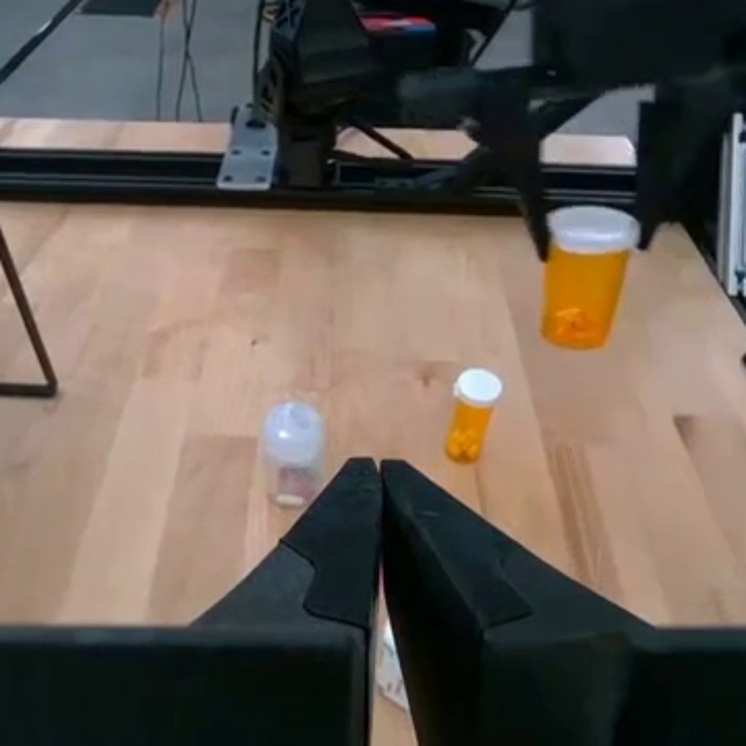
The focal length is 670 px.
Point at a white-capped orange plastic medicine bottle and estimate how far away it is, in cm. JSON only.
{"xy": [587, 280], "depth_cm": 34.5}
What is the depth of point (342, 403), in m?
0.461
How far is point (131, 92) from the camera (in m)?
2.796
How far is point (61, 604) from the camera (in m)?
0.356
